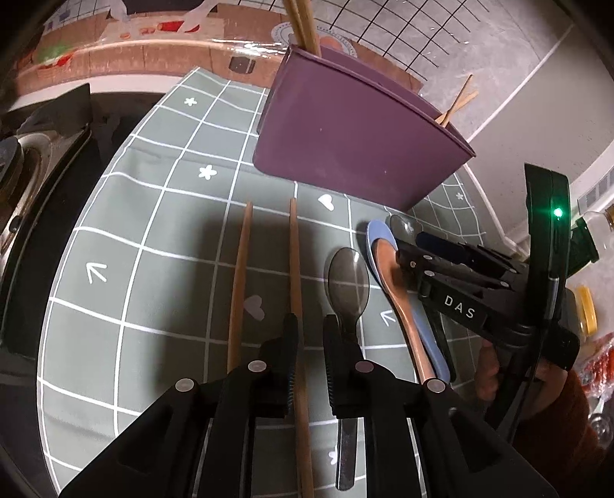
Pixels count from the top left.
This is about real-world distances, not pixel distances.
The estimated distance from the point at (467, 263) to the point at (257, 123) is twenty-five centimetres.
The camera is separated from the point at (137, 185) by thirteen centimetres.
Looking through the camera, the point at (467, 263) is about eighteen centimetres away.
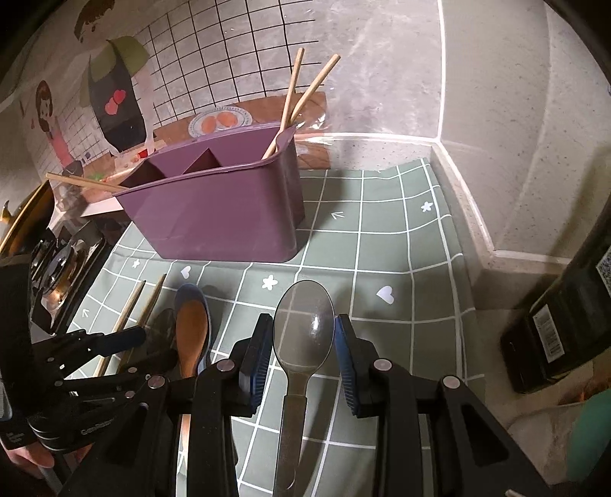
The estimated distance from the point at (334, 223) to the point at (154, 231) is twenty centimetres.
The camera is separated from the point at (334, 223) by twenty-five centimetres.
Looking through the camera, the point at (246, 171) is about fifteen centimetres away.
